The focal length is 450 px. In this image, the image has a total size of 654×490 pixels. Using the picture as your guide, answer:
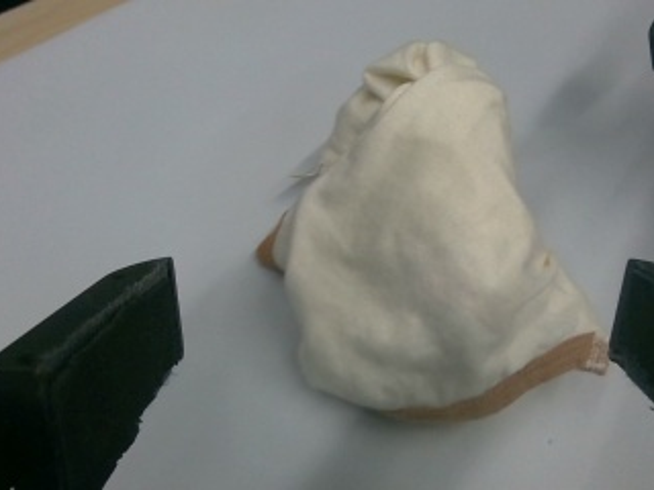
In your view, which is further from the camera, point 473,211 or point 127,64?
point 127,64

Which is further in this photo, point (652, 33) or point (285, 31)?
point (285, 31)

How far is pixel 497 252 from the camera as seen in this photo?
141mm

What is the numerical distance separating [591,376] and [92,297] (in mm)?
182

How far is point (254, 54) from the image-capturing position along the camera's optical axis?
0.972 ft

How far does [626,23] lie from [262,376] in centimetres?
35.4

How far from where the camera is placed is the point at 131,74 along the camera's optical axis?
0.29m

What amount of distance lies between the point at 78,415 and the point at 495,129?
15.0cm

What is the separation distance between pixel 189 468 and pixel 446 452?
0.09 m

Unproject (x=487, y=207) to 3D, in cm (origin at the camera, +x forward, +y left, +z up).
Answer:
(14.5, -5.4, 1.3)

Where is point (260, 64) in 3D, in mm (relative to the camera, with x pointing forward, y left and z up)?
(290, 43, 117)

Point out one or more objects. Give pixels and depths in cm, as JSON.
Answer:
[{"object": "cloth", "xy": [424, 254], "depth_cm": 14.4}]

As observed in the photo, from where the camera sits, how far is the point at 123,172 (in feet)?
0.79

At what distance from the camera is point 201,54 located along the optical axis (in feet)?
0.97

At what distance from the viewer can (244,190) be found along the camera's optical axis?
231 mm

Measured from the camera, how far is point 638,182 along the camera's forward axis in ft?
0.75

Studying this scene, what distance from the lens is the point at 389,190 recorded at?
0.15m

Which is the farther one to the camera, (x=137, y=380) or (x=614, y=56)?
(x=614, y=56)
